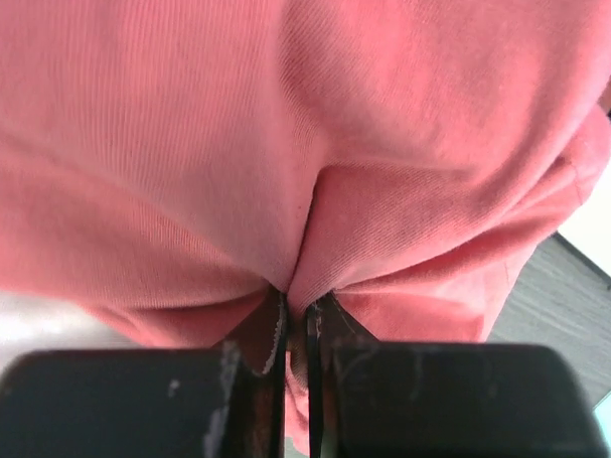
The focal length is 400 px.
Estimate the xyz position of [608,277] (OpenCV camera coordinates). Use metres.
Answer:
(0.206, 0.033, 0.263)

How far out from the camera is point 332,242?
0.376 ft

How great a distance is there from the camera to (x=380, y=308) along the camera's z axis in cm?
14.2

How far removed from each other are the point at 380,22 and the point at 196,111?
0.155 ft

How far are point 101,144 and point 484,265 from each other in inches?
5.00

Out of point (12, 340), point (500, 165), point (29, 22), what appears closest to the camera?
point (29, 22)

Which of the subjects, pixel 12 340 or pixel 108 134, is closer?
pixel 108 134

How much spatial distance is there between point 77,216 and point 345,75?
86 millimetres

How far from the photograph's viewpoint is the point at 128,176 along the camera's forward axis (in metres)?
0.10

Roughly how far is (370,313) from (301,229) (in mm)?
44

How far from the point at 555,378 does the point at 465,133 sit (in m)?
0.08

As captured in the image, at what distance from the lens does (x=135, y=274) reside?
0.12 meters

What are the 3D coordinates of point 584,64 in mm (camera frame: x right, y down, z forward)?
(70, -41, 98)

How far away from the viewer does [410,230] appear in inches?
4.42

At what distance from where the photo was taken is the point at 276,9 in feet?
0.28

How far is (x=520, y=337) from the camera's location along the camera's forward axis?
0.867 ft

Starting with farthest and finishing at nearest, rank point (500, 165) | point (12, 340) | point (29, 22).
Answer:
point (12, 340) > point (500, 165) > point (29, 22)

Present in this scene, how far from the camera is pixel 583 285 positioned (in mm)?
260

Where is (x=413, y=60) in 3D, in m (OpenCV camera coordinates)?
(0.026, -0.041, 0.096)

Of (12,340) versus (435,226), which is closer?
(435,226)

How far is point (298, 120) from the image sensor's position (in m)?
0.10

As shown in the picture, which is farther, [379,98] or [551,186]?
[551,186]

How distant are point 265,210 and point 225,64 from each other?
40 millimetres
